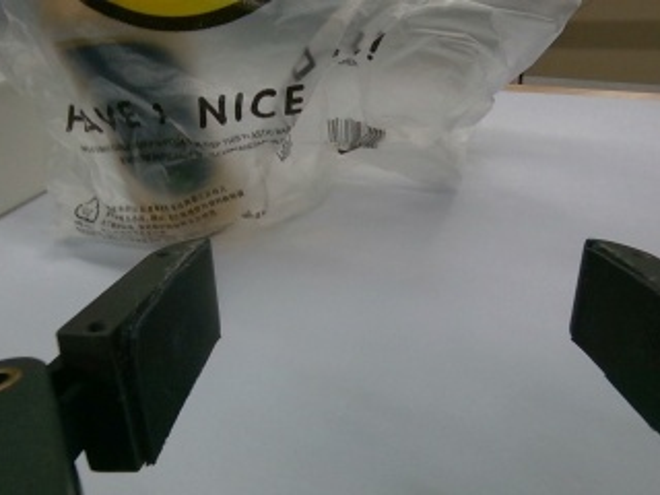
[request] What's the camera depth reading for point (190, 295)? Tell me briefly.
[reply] Maybe 9.1 cm.
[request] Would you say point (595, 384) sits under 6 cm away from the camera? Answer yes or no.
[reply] no
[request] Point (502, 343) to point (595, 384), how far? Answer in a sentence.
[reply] I get 3.5 cm.
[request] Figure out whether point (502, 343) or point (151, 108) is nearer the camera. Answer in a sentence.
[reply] Point (502, 343) is closer to the camera.
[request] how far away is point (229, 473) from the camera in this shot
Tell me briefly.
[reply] Estimated at 14.9 cm.
